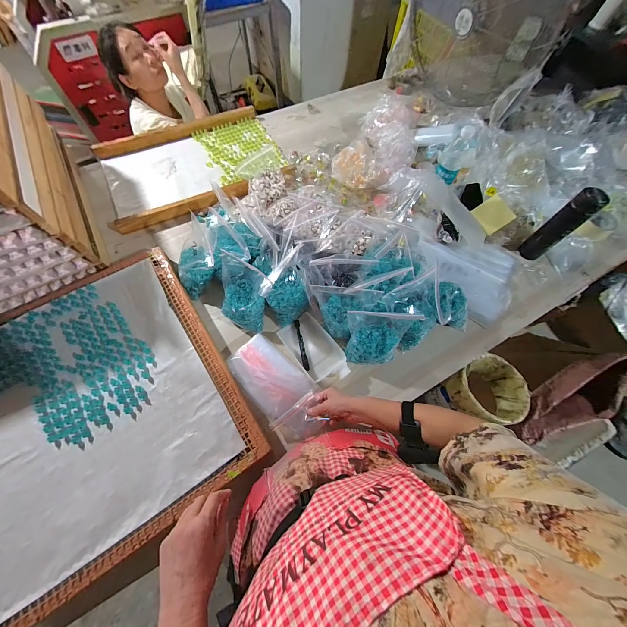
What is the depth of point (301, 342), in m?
0.694
